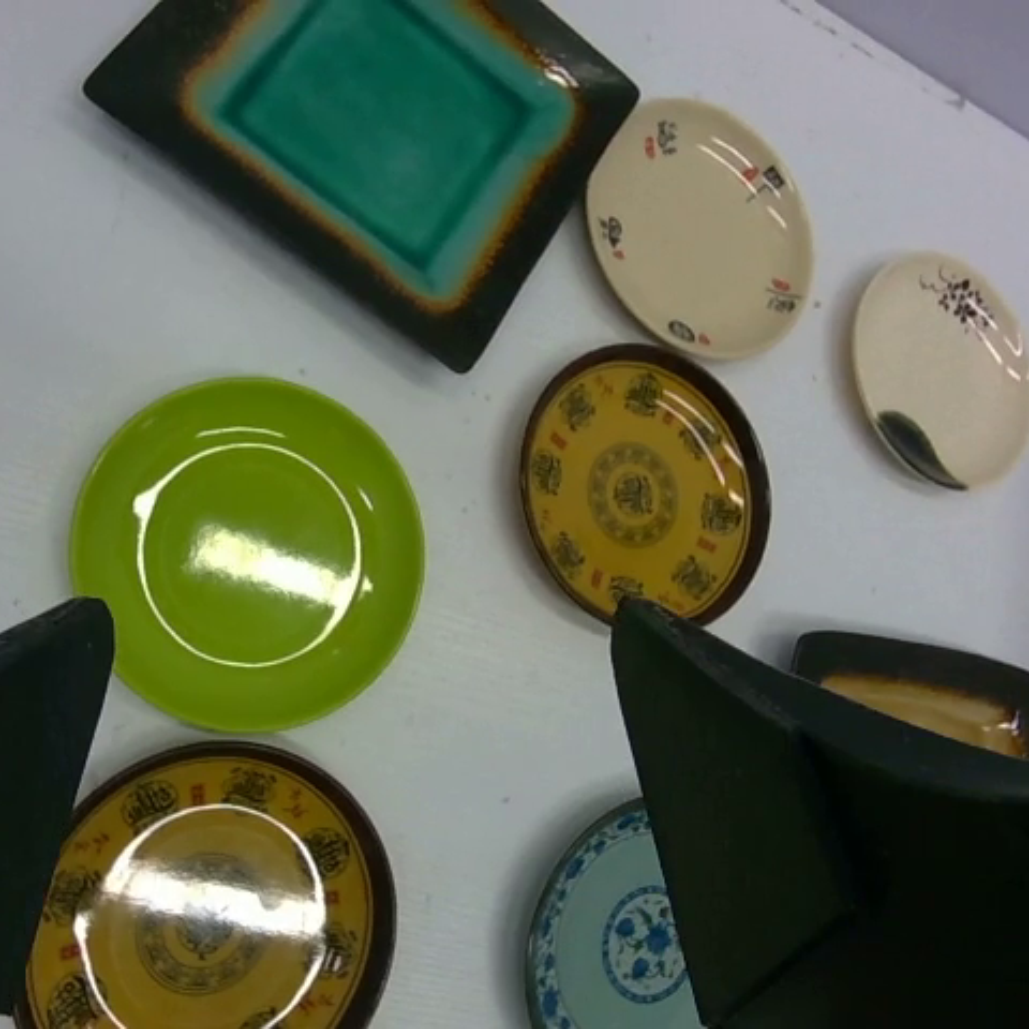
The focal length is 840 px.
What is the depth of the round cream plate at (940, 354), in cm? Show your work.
Physical size ≈ 14.8 cm
Opposite edges: (905, 257), (981, 483)
Apparent size = √((981 - 905)² + (483 - 257)²) = 238 px
Distance from the camera = focal length · physical size / apparent size = 840 · 14.8 / 238 = 52.2 cm
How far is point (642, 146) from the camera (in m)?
0.47
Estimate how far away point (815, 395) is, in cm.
48.6
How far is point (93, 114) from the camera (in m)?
0.37
